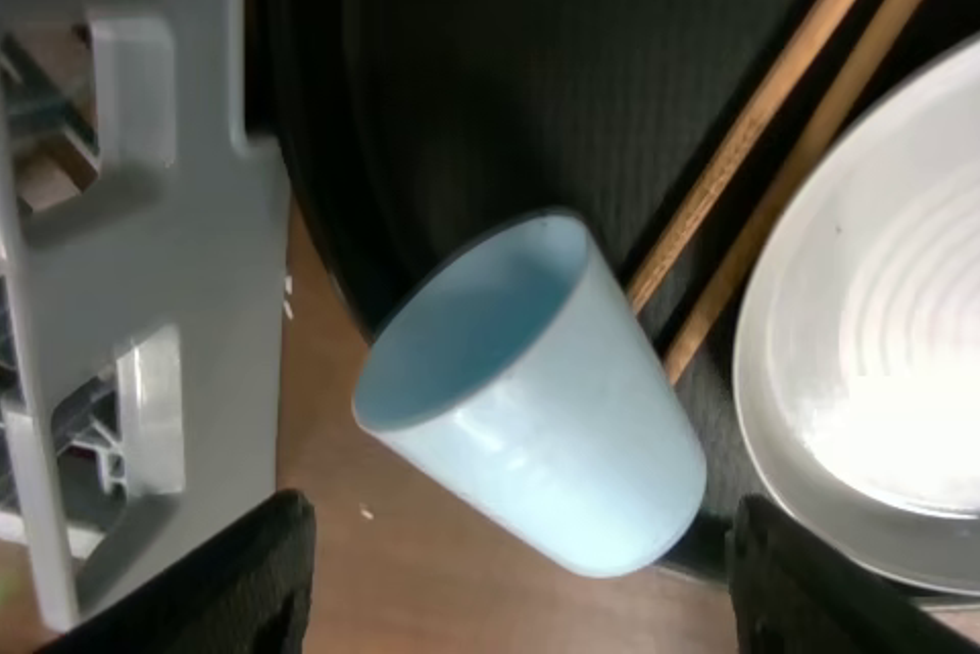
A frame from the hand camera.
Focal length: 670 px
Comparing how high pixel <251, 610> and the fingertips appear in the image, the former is lower.
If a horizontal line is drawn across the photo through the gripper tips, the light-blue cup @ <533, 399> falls above it.
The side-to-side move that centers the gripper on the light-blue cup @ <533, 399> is 0.3cm to the right.
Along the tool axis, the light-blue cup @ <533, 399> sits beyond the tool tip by 4.8cm.
